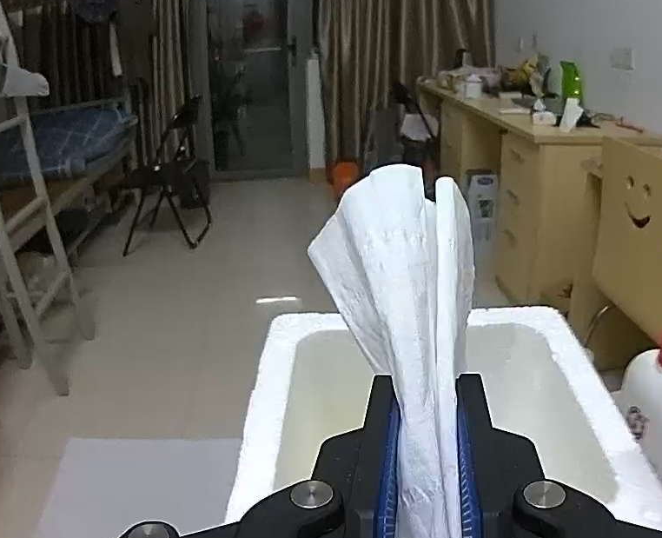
I'm trying to tell which is farther from the camera, the point at (626, 356) or the point at (476, 317).
The point at (626, 356) is further.
What distance separates the point at (162, 191) from the camera?
Around 290 centimeters.
From where this photo was taken, how far away is the point at (135, 428)?
Estimated at 154 centimeters.
What is the depth value of the point at (77, 406)?
Depth: 163 centimeters.
